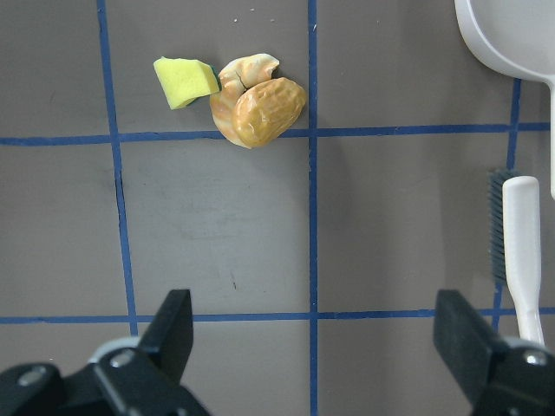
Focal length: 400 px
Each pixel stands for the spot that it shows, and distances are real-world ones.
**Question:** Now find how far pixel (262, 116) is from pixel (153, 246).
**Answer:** 220 millimeters.

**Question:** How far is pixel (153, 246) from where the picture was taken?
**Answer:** 499 millimeters.

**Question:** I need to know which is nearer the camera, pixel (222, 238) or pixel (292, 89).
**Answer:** Pixel (292, 89).

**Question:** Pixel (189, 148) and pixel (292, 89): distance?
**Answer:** 145 millimeters.

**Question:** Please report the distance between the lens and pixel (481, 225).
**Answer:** 492 millimeters.

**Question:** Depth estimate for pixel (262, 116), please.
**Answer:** 402 millimeters.

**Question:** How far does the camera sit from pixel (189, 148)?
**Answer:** 481 millimeters.

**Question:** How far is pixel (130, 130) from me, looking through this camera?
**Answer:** 477 millimeters.

